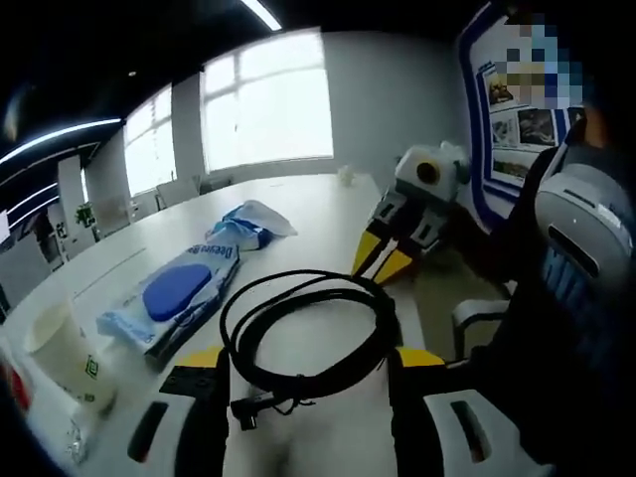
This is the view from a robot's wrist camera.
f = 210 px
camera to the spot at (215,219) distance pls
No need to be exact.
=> About 0.6 m
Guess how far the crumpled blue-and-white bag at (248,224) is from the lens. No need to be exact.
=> About 0.3 m
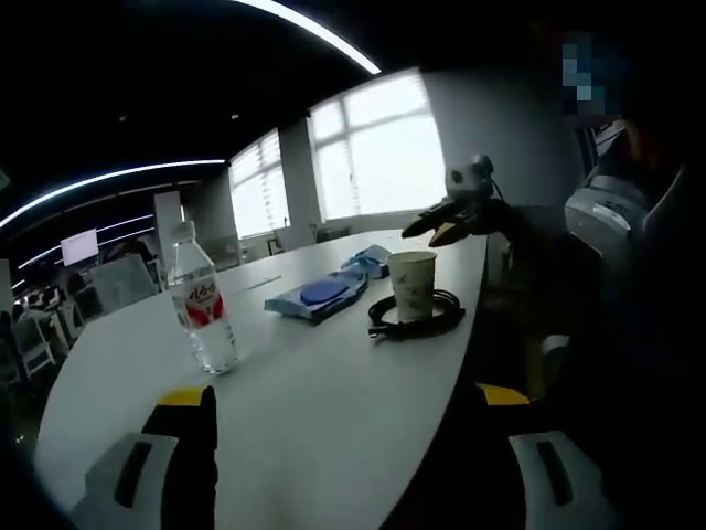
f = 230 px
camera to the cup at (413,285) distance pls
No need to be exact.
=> About 0.3 m
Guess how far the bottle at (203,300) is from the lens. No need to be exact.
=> About 0.2 m
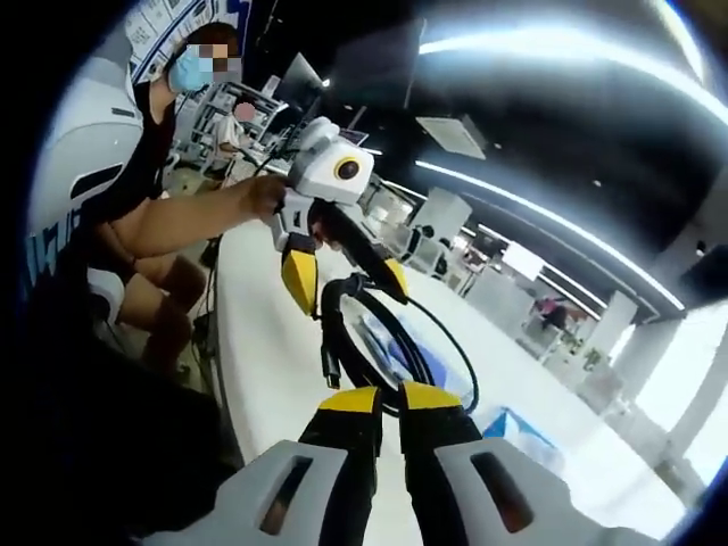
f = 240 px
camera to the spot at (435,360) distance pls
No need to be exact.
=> About 0.4 m
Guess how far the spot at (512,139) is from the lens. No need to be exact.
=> About 2.6 m
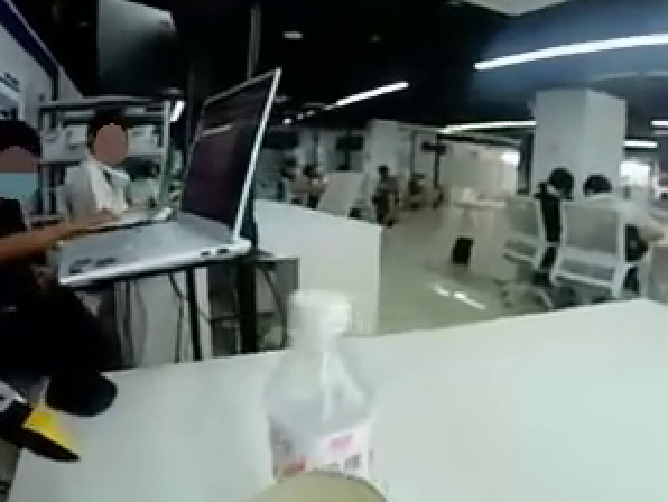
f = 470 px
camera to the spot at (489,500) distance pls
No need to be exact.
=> About 0.3 m
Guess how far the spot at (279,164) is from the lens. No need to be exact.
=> About 5.3 m
